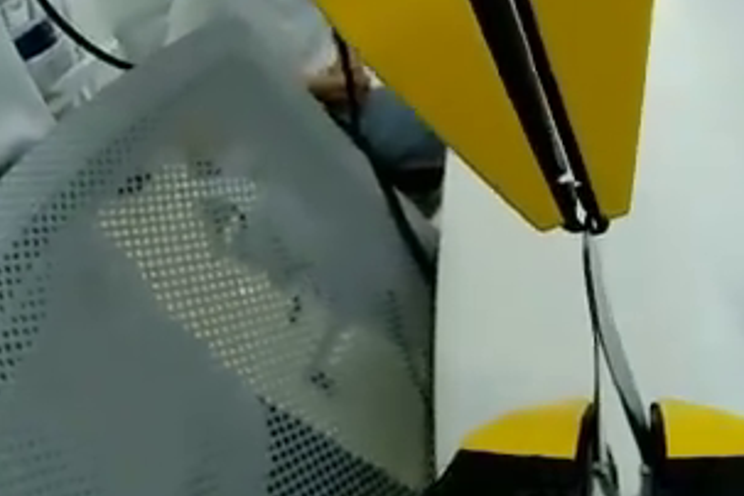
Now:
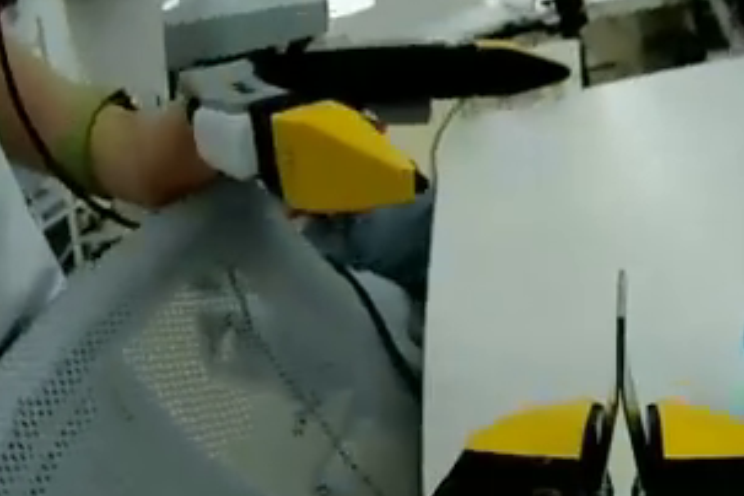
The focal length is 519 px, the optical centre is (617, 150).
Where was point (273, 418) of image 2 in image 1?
[268, 302]
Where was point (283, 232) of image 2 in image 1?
[291, 84]
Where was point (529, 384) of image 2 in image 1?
[564, 268]
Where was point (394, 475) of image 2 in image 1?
[402, 372]
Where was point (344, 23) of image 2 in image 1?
out of view
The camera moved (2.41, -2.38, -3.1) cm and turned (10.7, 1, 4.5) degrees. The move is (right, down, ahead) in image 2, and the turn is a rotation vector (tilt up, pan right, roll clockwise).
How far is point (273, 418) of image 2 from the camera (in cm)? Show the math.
In image 1: (268, 302)
Lens distortion: too large to triangulate
Estimated depth ≈ 16.3 cm
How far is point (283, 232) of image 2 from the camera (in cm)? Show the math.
In image 1: (291, 84)
Lens distortion: too large to triangulate
Estimated depth ≈ 23.7 cm
